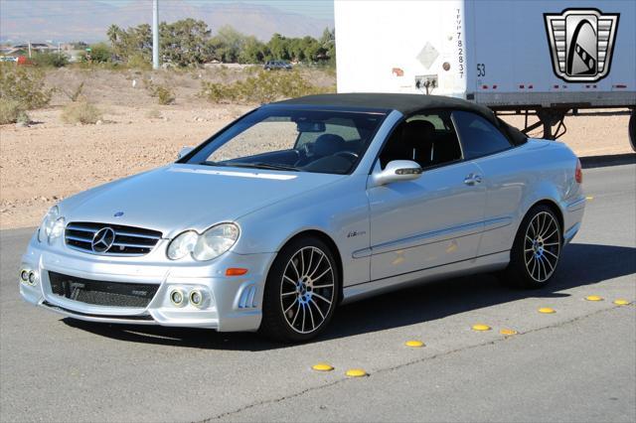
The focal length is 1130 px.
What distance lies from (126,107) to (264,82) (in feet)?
22.4

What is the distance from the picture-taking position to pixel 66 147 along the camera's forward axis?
938 inches

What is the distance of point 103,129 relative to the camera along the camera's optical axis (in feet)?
94.2

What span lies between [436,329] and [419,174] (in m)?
1.05

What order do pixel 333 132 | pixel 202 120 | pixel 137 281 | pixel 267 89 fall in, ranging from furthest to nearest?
pixel 267 89 > pixel 202 120 > pixel 333 132 > pixel 137 281

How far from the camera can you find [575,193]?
30.3 ft

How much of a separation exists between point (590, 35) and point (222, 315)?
16.6 m

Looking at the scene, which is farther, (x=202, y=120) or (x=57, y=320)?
(x=202, y=120)

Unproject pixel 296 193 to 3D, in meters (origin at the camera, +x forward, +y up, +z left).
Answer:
(7.02, 0.11, 0.13)

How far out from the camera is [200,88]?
5178 centimetres

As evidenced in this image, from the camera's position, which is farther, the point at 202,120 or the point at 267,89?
the point at 267,89

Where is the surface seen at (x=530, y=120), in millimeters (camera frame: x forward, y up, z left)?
(39375, 3164, -7382)

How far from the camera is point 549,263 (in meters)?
8.93

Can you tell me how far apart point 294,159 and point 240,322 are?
5.34ft

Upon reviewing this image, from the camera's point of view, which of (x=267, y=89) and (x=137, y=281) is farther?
(x=267, y=89)

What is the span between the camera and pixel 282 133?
8.71m

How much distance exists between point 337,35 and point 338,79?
2.86ft

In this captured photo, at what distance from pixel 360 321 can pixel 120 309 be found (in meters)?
1.87

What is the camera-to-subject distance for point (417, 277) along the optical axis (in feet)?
25.6

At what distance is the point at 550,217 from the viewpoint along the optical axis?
8883mm

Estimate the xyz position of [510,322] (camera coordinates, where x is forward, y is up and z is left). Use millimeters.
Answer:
(7828, -766, -1330)

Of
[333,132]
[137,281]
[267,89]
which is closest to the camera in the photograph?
[137,281]

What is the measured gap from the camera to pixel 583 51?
71.1 feet
